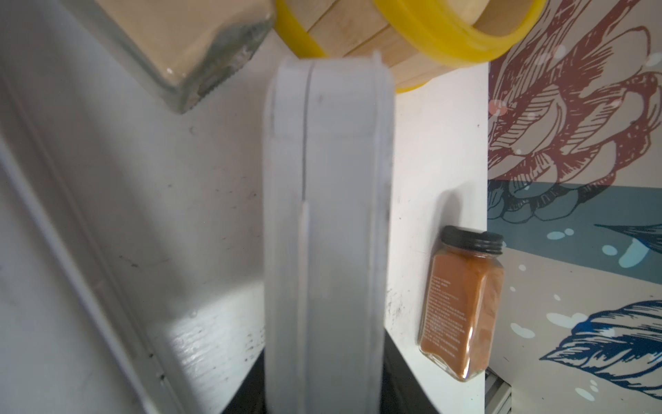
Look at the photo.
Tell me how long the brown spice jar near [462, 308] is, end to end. It's 10.8 cm long.
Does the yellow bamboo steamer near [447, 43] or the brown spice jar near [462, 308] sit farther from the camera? Looks like the brown spice jar.
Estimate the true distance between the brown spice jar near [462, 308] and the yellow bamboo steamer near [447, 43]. I'd say 17.2 cm.
